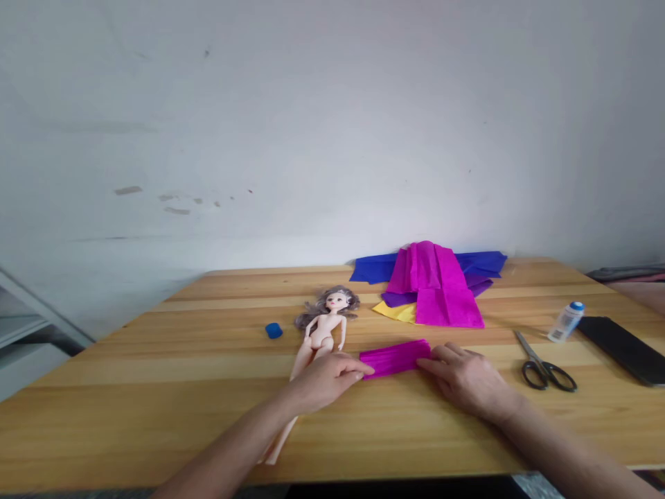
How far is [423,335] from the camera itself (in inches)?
16.10

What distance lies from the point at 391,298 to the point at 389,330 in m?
0.118

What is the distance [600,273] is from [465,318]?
552mm

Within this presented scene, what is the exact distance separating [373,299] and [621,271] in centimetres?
75.7

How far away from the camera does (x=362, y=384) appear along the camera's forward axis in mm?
337

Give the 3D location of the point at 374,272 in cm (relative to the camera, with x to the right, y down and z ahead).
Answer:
(13.2, 9.7, 67.5)

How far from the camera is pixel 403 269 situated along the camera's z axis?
2.031 ft

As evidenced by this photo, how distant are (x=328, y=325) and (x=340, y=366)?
0.469ft

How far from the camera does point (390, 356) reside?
36.1 cm

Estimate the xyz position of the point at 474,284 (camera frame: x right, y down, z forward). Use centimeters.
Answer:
(38.8, 13.1, 53.1)

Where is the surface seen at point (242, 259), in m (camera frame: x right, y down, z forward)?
(-0.296, 0.045, 0.836)

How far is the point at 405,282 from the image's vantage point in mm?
566

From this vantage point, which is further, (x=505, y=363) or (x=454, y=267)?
(x=454, y=267)

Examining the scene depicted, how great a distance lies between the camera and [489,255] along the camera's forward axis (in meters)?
0.596

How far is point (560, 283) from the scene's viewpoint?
49.0 cm

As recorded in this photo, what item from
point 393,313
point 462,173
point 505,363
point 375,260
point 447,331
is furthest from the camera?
point 375,260

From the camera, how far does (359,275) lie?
0.685 m

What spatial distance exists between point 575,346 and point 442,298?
0.849 feet

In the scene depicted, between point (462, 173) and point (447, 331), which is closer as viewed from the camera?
point (447, 331)

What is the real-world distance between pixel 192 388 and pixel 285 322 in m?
0.191

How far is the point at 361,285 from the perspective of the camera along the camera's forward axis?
2.055ft

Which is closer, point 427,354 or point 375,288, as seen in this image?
point 427,354

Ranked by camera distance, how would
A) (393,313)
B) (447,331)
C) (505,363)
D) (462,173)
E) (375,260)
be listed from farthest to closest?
(375,260), (462,173), (393,313), (447,331), (505,363)
